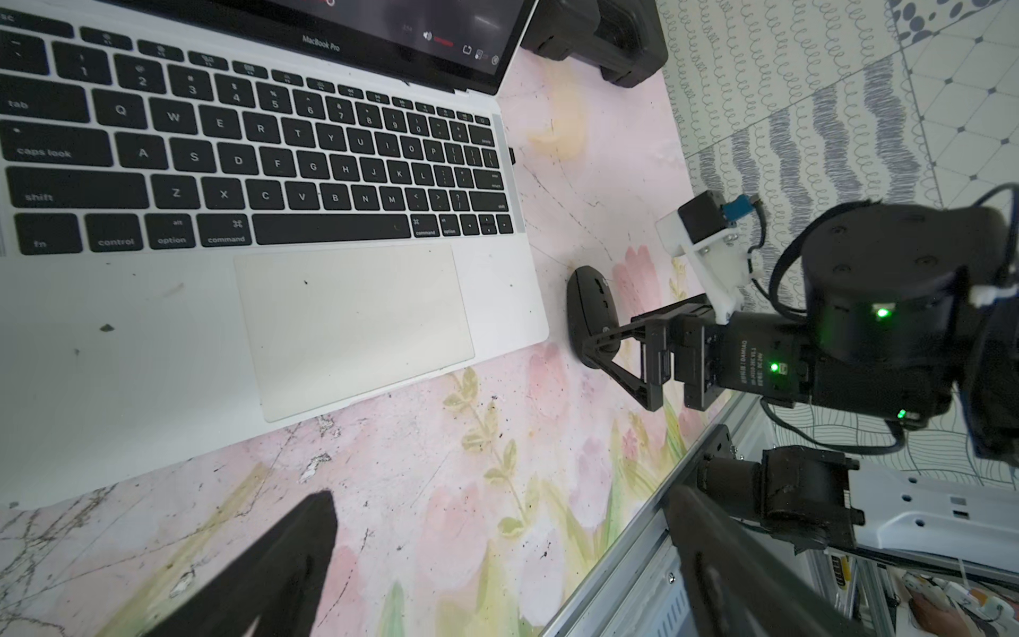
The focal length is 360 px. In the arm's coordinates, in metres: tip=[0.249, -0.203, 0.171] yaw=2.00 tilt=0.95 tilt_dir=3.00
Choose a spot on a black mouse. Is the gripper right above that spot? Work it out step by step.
Black mouse: pixel (592, 317)
Spot straight below the gripper: (345, 463)
Offset right in the image ≈ 0.206 m
Offset up in the image ≈ 0.113 m
Image right, in the arm's axes = (cos(yaw), sin(yaw)) = (cos(2.00), sin(2.00)) = (-0.416, 0.909)
Image up, in the arm's axes = (-sin(yaw), cos(yaw)) = (-0.909, -0.416)
Move = offset right * image right + offset up * image up = 0.206 * (-0.416, 0.909) + 0.113 * (-0.909, -0.416) = (-0.188, 0.140) m
New position = tip + move = (0.249, -0.203) + (-0.188, 0.140) = (0.061, -0.063) m
Length of the move = sqrt((-0.188)^2 + 0.140^2) = 0.234 m
Lined up (within 0.02 m)? 0.234 >= 0.02, so no
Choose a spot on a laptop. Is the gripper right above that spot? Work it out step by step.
Laptop: pixel (267, 250)
Spot straight below the gripper: (345, 463)
Offset right in the image ≈ -0.057 m
Offset up in the image ≈ 0.108 m
Image right, in the arm's axes = (cos(yaw), sin(yaw)) = (cos(2.00), sin(2.00)) = (-0.416, 0.909)
Image up, in the arm's axes = (-sin(yaw), cos(yaw)) = (-0.909, -0.416)
Move = offset right * image right + offset up * image up = -0.057 * (-0.416, 0.909) + 0.108 * (-0.909, -0.416) = (-0.074, -0.097) m
New position = tip + move = (0.249, -0.203) + (-0.074, -0.097) = (0.175, -0.300) m
Length of the move = sqrt((-0.074)^2 + (-0.097)^2) = 0.122 m
Lined up (within 0.02 m)? 0.122 >= 0.02, so no
